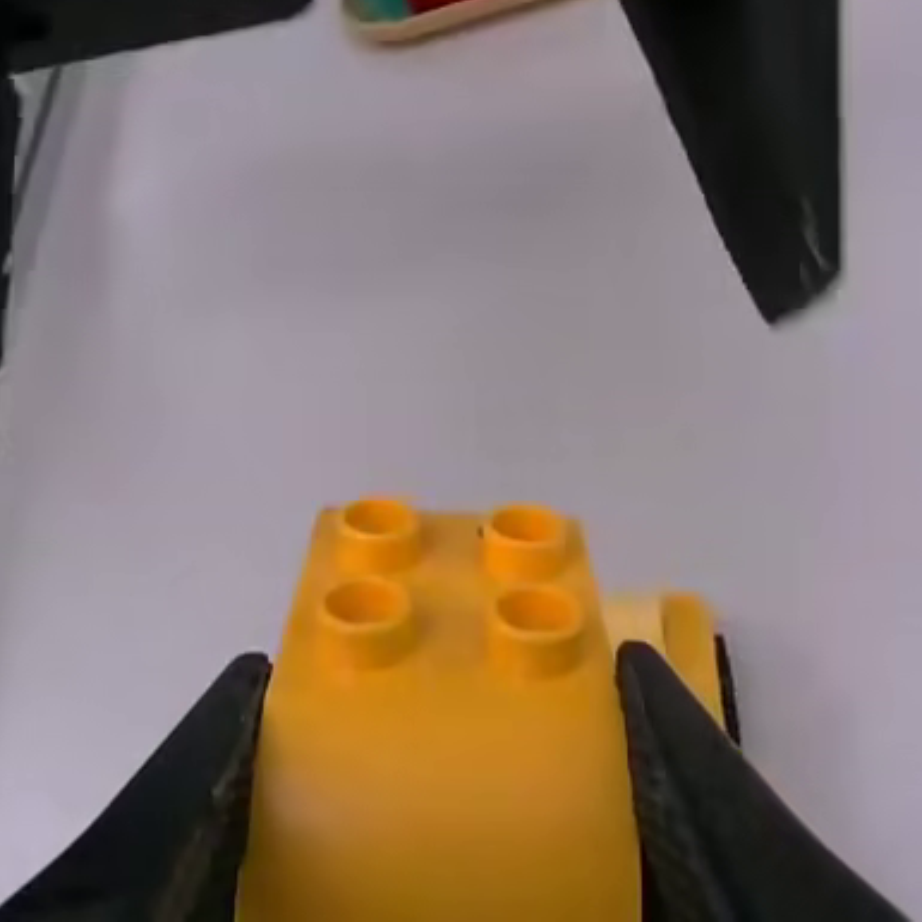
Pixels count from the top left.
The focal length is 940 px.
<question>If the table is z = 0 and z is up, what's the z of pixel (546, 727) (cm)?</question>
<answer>about 18.3 cm</answer>
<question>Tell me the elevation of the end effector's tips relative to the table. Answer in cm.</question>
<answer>about 16.9 cm</answer>
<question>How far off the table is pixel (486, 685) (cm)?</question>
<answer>about 18.3 cm</answer>
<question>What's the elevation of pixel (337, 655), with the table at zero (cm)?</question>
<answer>about 18.7 cm</answer>
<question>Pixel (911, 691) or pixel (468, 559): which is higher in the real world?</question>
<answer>pixel (468, 559)</answer>
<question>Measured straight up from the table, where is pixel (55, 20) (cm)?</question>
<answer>about 19.8 cm</answer>
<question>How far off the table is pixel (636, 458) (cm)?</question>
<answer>about 0.0 cm</answer>
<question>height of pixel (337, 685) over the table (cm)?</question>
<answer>about 18.8 cm</answer>
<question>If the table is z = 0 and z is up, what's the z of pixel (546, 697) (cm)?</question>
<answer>about 18.2 cm</answer>
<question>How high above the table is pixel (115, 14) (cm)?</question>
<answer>about 19.5 cm</answer>
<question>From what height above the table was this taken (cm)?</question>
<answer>about 26.3 cm</answer>
